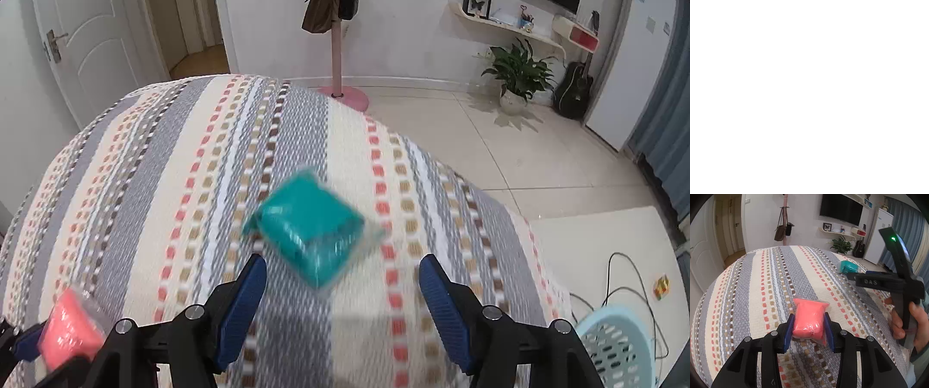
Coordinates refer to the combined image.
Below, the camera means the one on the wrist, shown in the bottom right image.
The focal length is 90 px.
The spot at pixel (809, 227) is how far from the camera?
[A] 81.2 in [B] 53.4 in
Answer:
B
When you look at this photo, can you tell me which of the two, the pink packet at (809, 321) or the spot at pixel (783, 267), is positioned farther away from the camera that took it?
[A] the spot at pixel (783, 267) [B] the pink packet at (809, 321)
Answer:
A
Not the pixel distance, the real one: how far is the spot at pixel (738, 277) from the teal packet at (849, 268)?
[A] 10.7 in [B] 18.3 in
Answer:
A
